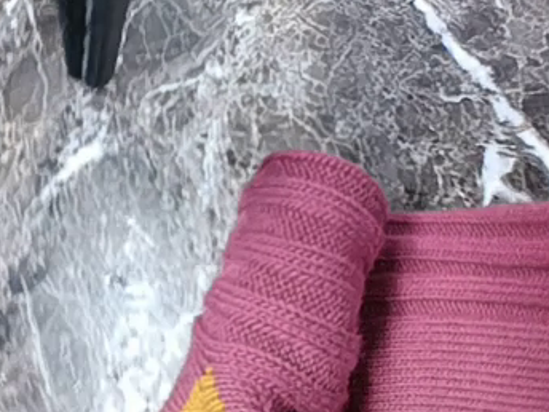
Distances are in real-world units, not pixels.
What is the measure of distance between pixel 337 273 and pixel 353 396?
0.030m

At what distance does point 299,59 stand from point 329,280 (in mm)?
92

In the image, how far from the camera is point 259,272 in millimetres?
100

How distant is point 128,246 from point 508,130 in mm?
111

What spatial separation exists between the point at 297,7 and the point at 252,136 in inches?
2.23

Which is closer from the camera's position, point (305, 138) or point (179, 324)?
point (179, 324)

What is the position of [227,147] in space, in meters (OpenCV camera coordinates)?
(-0.014, -0.017, 0.157)

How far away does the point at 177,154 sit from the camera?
159 mm

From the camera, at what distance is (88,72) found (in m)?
0.077

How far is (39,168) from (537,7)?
0.176 metres

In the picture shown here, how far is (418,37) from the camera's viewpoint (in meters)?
0.166

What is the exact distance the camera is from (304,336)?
9.4cm

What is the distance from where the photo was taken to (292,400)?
91mm

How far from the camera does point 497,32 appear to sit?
16.3 centimetres

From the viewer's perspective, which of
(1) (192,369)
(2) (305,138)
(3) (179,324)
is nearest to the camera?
(1) (192,369)

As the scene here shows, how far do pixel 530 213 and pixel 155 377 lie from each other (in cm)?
9.7

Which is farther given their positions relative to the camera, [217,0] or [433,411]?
[217,0]

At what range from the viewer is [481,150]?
0.143 m

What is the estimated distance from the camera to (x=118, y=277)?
0.466 ft

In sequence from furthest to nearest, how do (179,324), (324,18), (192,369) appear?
1. (324,18)
2. (179,324)
3. (192,369)

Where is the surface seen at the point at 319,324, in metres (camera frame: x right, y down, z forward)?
(0.008, 0.021, 0.096)

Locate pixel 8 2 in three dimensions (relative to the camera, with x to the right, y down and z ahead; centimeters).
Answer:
(-12.1, -9.1, 21.6)
